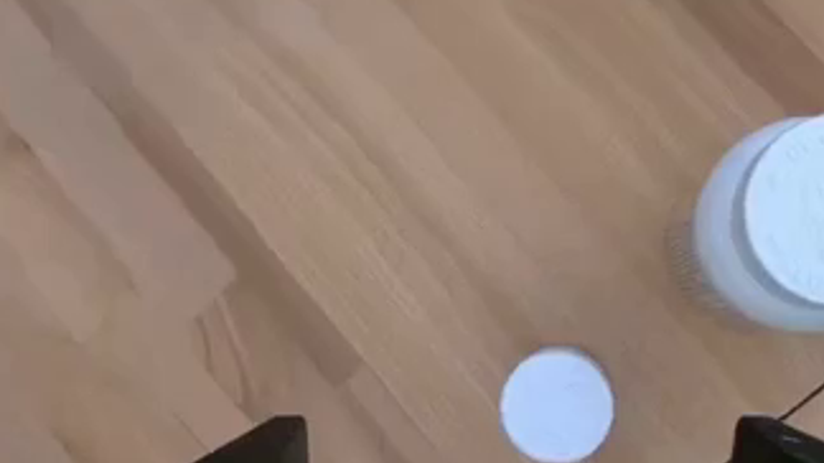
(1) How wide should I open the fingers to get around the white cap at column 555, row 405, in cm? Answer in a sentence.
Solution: For the white cap at column 555, row 405, the width is 3.8 cm.
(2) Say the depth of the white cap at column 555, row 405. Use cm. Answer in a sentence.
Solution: The camera is separated from the white cap at column 555, row 405 by 27.9 cm.
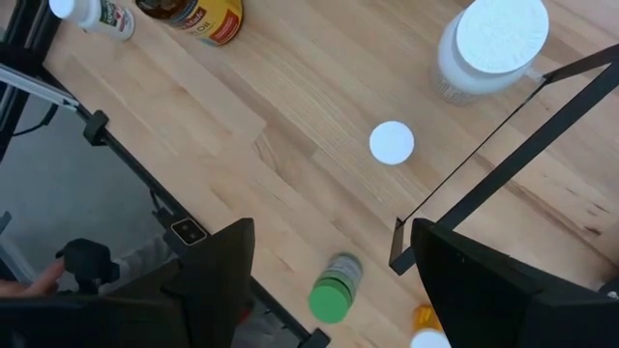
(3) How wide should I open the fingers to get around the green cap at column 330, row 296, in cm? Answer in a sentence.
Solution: For the green cap at column 330, row 296, the width is 4.3 cm.
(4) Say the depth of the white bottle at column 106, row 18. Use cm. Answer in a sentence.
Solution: The camera is separated from the white bottle at column 106, row 18 by 45.0 cm.
